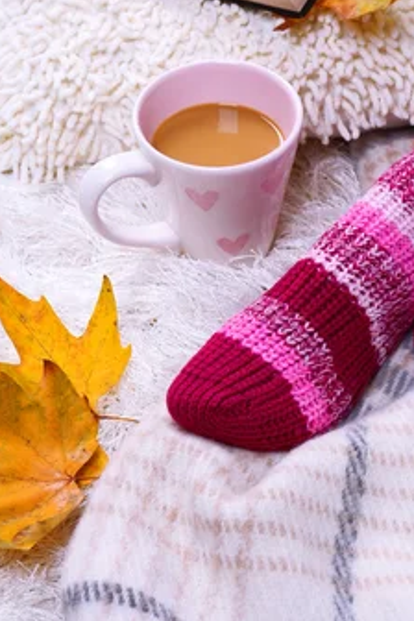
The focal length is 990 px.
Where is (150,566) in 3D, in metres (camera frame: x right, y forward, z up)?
(-0.03, 0.53, -0.13)

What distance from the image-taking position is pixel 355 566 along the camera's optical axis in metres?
0.52

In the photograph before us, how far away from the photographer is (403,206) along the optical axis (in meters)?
0.62

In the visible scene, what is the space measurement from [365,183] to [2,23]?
307mm

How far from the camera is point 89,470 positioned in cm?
58

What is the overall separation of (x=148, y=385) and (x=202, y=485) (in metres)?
0.11

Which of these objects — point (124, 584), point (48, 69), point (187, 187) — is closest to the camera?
point (124, 584)

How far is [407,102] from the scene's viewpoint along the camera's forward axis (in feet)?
2.37

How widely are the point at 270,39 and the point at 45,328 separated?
28cm

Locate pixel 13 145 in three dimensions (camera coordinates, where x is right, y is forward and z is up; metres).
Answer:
(-0.14, 0.75, 0.12)

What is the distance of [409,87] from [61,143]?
0.26 metres

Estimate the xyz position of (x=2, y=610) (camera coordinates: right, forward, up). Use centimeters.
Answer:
(-11, 54, -16)

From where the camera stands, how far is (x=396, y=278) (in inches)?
24.2

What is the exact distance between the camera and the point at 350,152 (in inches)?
29.8

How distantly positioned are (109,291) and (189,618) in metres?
0.19

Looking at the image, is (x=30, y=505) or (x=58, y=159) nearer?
(x=30, y=505)

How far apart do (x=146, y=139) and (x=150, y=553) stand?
0.87 ft

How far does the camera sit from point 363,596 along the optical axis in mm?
505

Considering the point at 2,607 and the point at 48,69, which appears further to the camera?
the point at 48,69

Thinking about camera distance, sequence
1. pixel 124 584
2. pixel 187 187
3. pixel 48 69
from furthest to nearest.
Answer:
pixel 48 69, pixel 187 187, pixel 124 584

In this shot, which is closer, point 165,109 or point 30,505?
point 30,505

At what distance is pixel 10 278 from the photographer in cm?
68

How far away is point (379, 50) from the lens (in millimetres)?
716
